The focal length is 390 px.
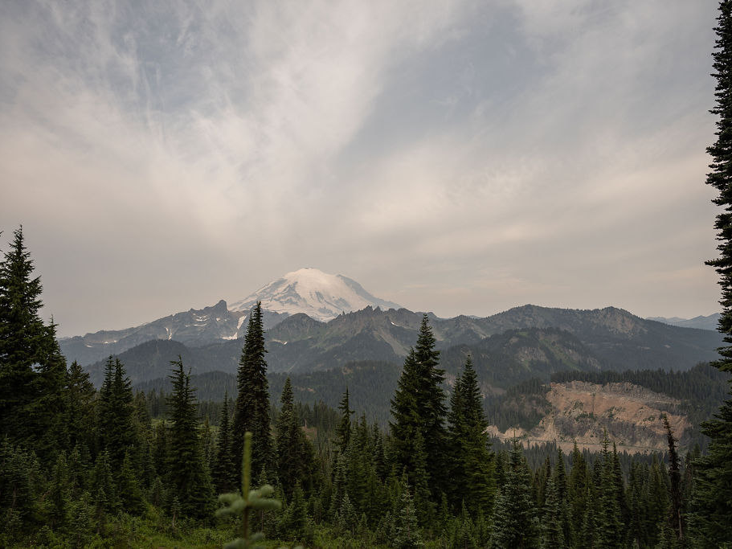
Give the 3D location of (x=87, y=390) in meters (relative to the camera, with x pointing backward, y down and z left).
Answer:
(-60.19, 17.32, 41.42)

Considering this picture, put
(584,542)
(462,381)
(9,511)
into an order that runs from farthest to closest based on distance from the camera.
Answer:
(584,542), (462,381), (9,511)

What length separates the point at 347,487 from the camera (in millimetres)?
38859

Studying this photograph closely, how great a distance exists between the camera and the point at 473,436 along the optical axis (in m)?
40.3

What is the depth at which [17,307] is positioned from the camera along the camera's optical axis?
32.2m

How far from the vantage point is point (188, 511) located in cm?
3646

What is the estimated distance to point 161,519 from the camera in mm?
30793

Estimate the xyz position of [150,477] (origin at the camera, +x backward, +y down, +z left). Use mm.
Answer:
(-46807, 23816, 25053)

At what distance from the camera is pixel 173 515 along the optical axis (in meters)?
29.6

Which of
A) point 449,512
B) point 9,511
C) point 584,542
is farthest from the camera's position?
point 584,542

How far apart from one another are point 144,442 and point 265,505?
57.3m

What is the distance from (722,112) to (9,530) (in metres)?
41.7

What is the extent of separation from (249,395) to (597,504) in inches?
2168

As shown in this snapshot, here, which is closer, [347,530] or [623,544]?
[347,530]

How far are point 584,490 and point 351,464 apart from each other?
59.5 metres

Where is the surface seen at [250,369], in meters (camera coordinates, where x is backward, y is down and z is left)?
(-47.97, 11.55, 13.91)

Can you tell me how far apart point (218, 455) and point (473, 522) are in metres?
29.8

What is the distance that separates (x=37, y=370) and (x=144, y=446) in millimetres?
21361

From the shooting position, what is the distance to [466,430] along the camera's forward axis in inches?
1593

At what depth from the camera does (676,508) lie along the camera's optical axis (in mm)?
40610

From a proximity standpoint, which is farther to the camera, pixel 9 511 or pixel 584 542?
pixel 584 542

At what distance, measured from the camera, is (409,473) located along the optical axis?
36852 millimetres

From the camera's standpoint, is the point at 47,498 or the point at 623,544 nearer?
the point at 47,498
